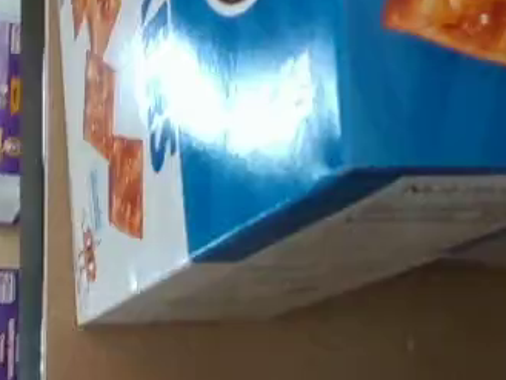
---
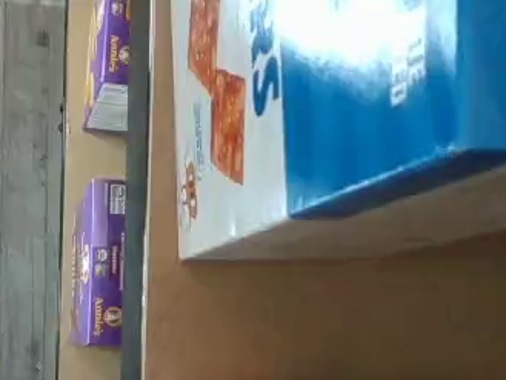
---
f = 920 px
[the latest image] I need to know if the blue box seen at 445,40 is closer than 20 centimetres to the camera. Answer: Yes.
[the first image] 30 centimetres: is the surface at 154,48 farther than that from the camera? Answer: No.
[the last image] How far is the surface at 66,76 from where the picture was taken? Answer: Measured from the camera, the surface at 66,76 is 98.9 centimetres away.
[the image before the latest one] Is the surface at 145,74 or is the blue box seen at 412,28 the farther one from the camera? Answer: Depth comparison of the surface at 145,74 and the blue box seen at 412,28: the farther is the surface at 145,74.
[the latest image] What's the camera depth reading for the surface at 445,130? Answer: The surface at 445,130 is at a depth of 12.3 centimetres.
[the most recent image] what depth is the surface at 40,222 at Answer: The z-distance from the camera to the surface at 40,222 is 101.7 centimetres.
